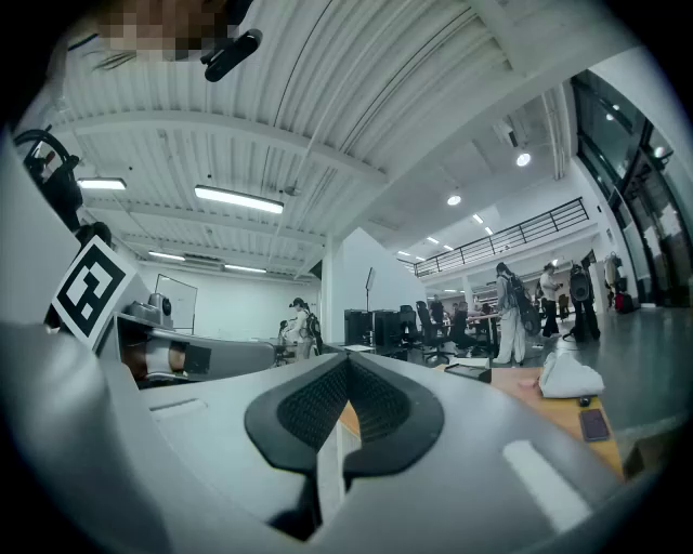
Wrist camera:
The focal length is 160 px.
Q1. Say which is more distant from the camera: pixel (250, 193) or pixel (309, 216). Use a full sentence.
A1. Of pixel (250, 193) and pixel (309, 216), the camera is farther from pixel (309, 216).

Q2. Pixel (259, 214) or pixel (376, 199), which one's closer? Use a full sentence.
A2. Of pixel (376, 199) and pixel (259, 214), the one in front from the camera's view is pixel (376, 199).

Q3. Can you measure pixel (275, 215) to pixel (376, 199)? Use a full sentence.
A3. From pixel (275, 215) to pixel (376, 199) it is 1.74 m.

Q4. camera to pixel (311, 260) distance pls
Use a full sentence.
A4. Pixel (311, 260) has a depth from the camera of 4.04 m.

Q5. Estimate how far pixel (259, 214) lies from pixel (250, 193) in the physical scene. Use a full sentence.
A5. From pixel (250, 193) to pixel (259, 214) it is 0.53 m.

